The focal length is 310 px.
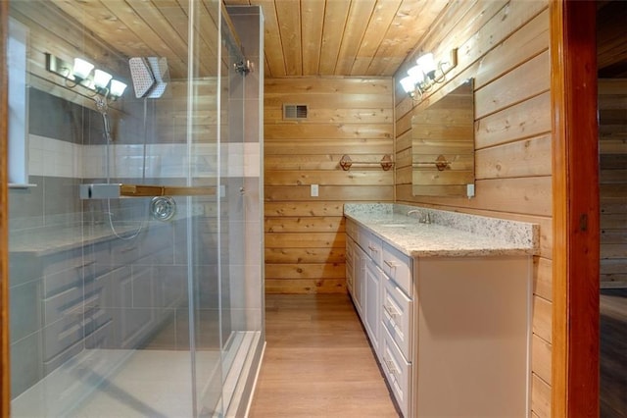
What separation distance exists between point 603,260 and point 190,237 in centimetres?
427

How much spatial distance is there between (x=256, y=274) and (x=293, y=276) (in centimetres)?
127

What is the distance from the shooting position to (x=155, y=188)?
1371mm

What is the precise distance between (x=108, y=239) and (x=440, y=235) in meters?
1.97

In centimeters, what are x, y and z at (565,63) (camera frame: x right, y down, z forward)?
(95, -55, 118)

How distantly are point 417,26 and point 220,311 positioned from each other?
98.2 inches

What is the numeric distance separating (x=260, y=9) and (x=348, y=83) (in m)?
1.45

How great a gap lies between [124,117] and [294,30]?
140cm

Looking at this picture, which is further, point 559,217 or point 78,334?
point 78,334

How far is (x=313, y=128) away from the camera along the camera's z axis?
3385mm

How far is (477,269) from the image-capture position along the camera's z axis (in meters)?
1.36

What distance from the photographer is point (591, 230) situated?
117cm

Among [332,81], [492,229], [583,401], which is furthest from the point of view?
[332,81]

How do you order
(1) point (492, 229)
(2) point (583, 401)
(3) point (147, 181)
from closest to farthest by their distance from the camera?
(2) point (583, 401), (1) point (492, 229), (3) point (147, 181)

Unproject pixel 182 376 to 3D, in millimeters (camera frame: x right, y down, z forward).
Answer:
(-654, 835, 1562)

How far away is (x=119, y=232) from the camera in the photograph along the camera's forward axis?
1.95 metres

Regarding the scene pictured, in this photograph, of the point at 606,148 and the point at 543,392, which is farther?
the point at 606,148

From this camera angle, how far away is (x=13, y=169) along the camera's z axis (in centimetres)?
153

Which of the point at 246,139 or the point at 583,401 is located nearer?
the point at 583,401

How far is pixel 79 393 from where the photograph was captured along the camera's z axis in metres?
1.58

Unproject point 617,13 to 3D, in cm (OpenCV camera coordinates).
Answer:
(206, -133, 212)

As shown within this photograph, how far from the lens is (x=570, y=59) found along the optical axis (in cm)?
117

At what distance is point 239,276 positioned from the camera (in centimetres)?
219
